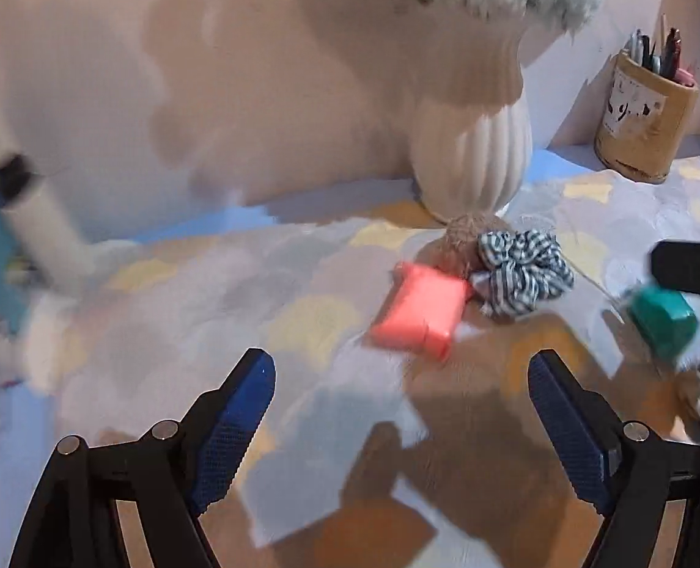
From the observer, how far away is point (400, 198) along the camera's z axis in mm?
306

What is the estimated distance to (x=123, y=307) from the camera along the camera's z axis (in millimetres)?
232

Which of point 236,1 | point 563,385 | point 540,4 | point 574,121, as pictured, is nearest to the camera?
point 563,385

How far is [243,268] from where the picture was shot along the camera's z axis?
0.872ft

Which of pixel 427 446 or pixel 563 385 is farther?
pixel 427 446

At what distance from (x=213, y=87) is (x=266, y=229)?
0.12 m

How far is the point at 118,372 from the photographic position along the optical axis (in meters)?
0.21

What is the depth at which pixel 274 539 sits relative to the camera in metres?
0.15

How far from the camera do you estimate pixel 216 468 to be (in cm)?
7.6

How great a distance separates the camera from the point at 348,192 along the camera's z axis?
31.9cm

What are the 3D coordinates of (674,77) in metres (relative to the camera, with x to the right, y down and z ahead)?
(0.294, -0.187, 0.208)

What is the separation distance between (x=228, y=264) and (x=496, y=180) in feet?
0.65

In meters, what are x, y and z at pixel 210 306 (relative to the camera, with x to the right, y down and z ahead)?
(-0.095, 0.016, 0.244)

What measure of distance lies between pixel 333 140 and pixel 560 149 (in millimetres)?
242

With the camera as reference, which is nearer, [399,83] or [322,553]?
[322,553]

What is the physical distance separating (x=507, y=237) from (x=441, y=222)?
7.5 cm

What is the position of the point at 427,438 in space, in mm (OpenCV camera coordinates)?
(38, 81, 180)

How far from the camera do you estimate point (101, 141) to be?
242 millimetres

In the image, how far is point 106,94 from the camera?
0.22 metres

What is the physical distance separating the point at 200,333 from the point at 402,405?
0.441 ft

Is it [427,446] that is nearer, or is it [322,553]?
[322,553]

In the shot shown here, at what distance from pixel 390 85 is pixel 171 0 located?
18.2 cm

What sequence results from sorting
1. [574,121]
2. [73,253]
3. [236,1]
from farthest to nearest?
[574,121] > [73,253] > [236,1]
